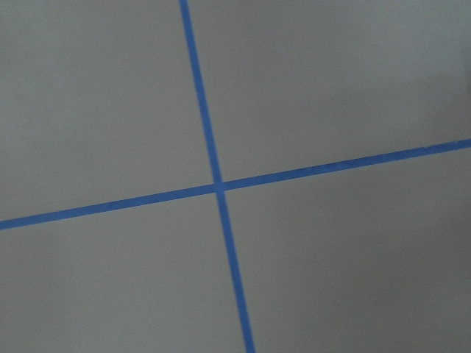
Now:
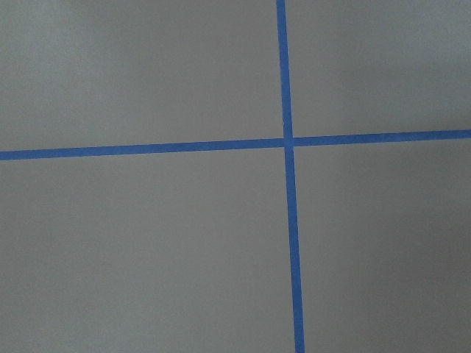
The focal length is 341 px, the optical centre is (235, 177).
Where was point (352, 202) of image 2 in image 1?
[288, 237]
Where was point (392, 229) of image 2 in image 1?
[330, 259]
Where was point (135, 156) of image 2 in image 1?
[72, 221]
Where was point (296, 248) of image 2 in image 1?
[239, 289]
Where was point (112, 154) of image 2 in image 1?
[51, 222]
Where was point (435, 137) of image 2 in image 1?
[359, 163]
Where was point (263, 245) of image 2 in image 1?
[207, 292]
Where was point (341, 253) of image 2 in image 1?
[283, 289]
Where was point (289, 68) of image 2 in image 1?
[211, 115]
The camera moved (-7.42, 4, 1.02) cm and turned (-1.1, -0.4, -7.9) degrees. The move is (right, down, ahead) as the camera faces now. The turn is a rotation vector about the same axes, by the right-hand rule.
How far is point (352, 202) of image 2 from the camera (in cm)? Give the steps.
Same point in image 1: (288, 237)
Lens distortion: small
With the camera's turn undone = (288, 237) rotated by (1.1, 0.4, 7.9) degrees = (282, 237)
Shift in x = 282 - 352 = -70 px
Pixels from centre = 282 - 235 = 47 px
Depth = (focal length × move right - pixels from centre × move ahead) / shift = (341 × (-7.42) - 47 × 1.02) / (-70) = (-2530.22 - 47.94) / (-70) = -2578.16 / (-70) = 36.8 cm
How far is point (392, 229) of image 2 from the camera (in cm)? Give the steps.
Same point in image 1: (330, 259)
Lens distortion: small
With the camera's turn undone = (330, 259) rotated by (1.1, 0.4, 7.9) degrees = (320, 265)
Shift in x = 320 - 392 = -72 px
Pixels from centre = 320 - 235 = 85 px
Depth = (focal length × move right - pixels from centre × move ahead) / shift = (341 × (-7.42) - 85 × 1.02) / (-72) = (-2530.22 - 86.7) / (-72) = -2616.92 / (-72) = 36.3 cm
